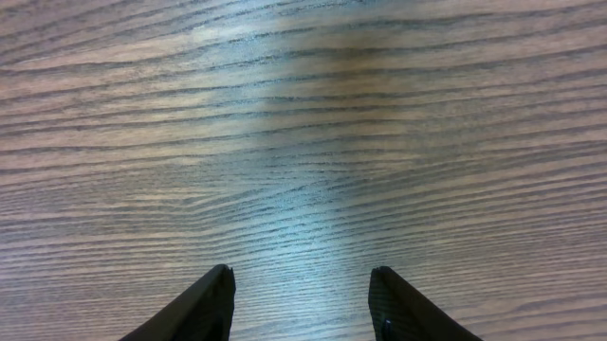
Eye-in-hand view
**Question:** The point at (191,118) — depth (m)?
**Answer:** Approximately 0.134 metres.

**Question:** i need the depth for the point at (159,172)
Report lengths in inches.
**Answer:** Approximately 5.7 inches.

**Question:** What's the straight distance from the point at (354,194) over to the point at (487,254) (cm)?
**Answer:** Approximately 7.9 centimetres.

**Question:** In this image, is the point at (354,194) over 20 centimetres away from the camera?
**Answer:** No.

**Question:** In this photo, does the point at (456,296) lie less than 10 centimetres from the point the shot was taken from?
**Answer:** No.

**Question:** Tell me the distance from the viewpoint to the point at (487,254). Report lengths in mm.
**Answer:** Approximately 159 millimetres.

